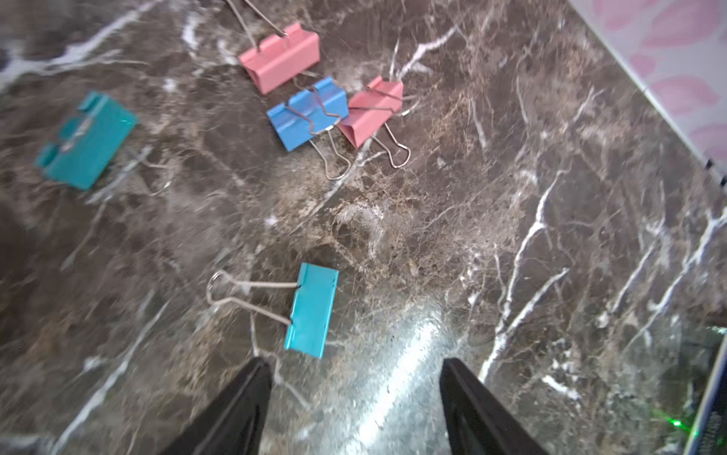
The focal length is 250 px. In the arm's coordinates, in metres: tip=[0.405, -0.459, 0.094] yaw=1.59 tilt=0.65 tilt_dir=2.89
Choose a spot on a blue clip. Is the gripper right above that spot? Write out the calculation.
Blue clip: pixel (72, 160)
Going straight down, the gripper lands at: (330, 323)
Error right in the image ≈ -0.147 m
Error up in the image ≈ 0.092 m
Image right, in the arm's axes = (cos(yaw), sin(yaw)) = (cos(1.59), sin(1.59)) = (-0.019, 1.000)
Image up, in the arm's axes = (-sin(yaw), cos(yaw)) = (-1.000, -0.019)
Move = error right × image right + error up × image up = -0.147 × (-0.019, 1.000) + 0.092 × (-1.000, -0.019) = (-0.089, -0.149) m
New position = tip + move = (0.405, -0.459) + (-0.089, -0.149) = (0.316, -0.608) m
Distance to move = √((-0.089)² + (-0.149)²) = 0.174 m
Lined up (within 0.02 m)? 0.174 ≥ 0.02, so no
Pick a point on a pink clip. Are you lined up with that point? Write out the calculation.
Pink clip: pixel (286, 55)
Going straight down, the gripper lands at: (330, 323)
Error right in the image ≈ -0.036 m
Error up in the image ≈ 0.171 m
Image right, in the arm's axes = (cos(yaw), sin(yaw)) = (cos(1.59), sin(1.59)) = (-0.019, 1.000)
Image up, in the arm's axes = (-sin(yaw), cos(yaw)) = (-1.000, -0.019)
Move = error right × image right + error up × image up = -0.036 × (-0.019, 1.000) + 0.171 × (-1.000, -0.019) = (-0.170, -0.039) m
New position = tip + move = (0.405, -0.459) + (-0.170, -0.039) = (0.235, -0.498) m
Distance to move = √((-0.170)² + (-0.039)²) = 0.174 m
Lined up (within 0.02 m)? 0.174 ≥ 0.02, so no
